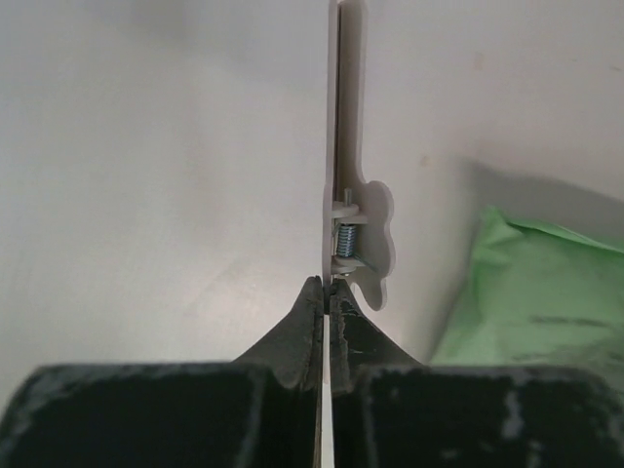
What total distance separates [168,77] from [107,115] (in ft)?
0.113

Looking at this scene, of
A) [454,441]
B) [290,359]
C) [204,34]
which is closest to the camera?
[454,441]

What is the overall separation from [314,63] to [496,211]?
12.9cm

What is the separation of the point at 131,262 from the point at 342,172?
5.00 inches

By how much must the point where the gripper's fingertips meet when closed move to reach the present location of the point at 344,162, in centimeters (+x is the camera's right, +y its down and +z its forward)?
(1.3, -5.9, 8.6)

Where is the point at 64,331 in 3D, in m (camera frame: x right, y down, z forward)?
(-0.139, 0.055, 0.241)

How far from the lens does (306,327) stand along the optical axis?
0.316ft

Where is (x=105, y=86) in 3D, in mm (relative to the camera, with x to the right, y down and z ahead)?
(-97, -70, 202)

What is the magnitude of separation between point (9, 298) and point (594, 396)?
271mm

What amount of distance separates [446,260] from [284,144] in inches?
5.05

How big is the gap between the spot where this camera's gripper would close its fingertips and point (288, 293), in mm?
112

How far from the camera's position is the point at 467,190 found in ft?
0.831

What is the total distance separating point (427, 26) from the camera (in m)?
0.217

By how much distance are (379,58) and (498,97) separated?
0.076 metres

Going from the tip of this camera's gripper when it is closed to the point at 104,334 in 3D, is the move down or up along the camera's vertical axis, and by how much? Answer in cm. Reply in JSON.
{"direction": "down", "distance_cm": 4.0}

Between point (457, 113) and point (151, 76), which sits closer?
point (151, 76)

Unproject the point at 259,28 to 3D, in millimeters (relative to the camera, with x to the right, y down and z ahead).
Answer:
(-25, -100, 205)

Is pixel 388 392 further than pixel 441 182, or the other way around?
pixel 441 182

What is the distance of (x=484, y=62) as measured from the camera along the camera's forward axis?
0.229 meters

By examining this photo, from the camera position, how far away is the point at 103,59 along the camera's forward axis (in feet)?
0.651

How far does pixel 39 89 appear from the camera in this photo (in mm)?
198

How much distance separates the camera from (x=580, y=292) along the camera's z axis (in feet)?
0.798

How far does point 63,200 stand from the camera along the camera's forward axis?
0.710ft

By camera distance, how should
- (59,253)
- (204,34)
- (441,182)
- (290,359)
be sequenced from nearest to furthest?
(290,359)
(204,34)
(59,253)
(441,182)

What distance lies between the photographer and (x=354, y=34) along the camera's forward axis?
0.213 meters

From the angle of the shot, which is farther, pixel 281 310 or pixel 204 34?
pixel 281 310

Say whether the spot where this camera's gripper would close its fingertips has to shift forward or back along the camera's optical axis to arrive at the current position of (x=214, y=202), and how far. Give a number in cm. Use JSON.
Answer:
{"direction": "forward", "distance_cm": 8.1}
